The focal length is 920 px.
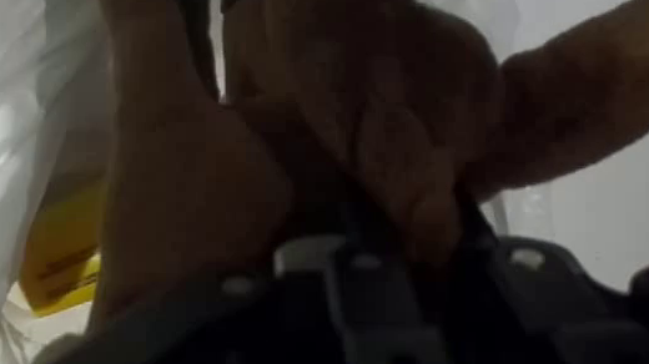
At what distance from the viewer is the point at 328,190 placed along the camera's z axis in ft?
0.52

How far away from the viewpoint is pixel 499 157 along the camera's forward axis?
0.16 meters

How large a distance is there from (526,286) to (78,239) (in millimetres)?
237

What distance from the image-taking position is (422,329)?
4.24 inches

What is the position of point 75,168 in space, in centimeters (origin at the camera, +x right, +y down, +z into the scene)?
(-9.4, -0.5, 33.8)

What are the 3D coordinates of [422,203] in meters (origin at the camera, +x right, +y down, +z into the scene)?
(0.015, 0.003, 0.145)

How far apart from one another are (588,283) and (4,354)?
0.28 meters

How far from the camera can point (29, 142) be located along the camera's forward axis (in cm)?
30.7

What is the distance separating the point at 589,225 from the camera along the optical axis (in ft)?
1.70

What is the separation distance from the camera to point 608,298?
0.13 metres

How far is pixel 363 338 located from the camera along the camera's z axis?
4.12 inches

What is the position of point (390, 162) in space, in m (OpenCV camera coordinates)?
(0.010, -0.003, 0.145)

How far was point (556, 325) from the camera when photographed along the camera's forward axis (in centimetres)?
11.4

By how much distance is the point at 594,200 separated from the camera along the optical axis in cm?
51.6
